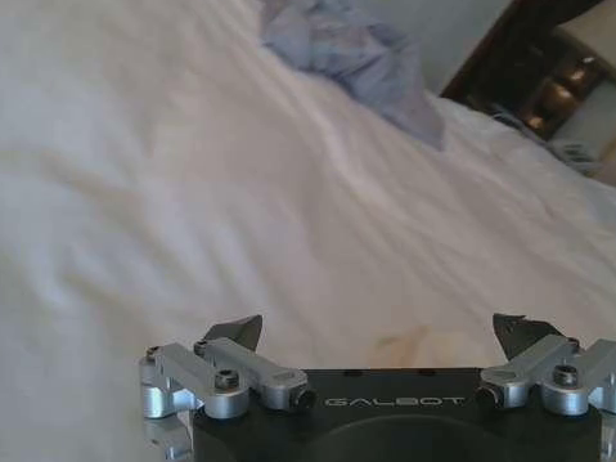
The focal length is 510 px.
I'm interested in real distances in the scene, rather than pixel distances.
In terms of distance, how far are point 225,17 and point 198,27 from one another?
0.475 feet

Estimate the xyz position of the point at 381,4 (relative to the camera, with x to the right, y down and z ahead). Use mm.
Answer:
(470, -1455, 3161)

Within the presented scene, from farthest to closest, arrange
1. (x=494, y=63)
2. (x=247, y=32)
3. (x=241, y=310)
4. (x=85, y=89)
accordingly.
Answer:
(x=494, y=63)
(x=247, y=32)
(x=85, y=89)
(x=241, y=310)

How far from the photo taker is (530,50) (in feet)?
10.722

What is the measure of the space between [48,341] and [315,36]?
653 mm

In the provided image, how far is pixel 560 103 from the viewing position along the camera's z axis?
2.262 metres

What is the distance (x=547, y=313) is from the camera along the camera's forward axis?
1.887 feet

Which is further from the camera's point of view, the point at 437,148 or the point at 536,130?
the point at 536,130

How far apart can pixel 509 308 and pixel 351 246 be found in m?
0.228

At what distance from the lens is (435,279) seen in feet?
1.568

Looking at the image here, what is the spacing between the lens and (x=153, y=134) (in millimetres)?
378

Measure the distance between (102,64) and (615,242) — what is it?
0.977 metres

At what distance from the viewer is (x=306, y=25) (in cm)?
75.4

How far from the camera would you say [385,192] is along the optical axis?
22.64 inches

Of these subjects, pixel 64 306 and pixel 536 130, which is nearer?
pixel 64 306

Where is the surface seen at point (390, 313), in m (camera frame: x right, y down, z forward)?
(0.063, 0.062, 0.382)

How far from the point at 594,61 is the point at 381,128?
1.919m

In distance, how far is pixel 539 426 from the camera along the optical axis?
0.397 feet

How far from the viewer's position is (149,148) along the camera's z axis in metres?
0.364

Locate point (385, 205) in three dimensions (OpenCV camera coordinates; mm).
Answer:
(86, -29, 555)

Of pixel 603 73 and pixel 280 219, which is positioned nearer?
pixel 280 219

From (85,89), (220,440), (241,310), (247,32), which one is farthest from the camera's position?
(247,32)

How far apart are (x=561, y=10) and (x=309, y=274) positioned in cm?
356.3
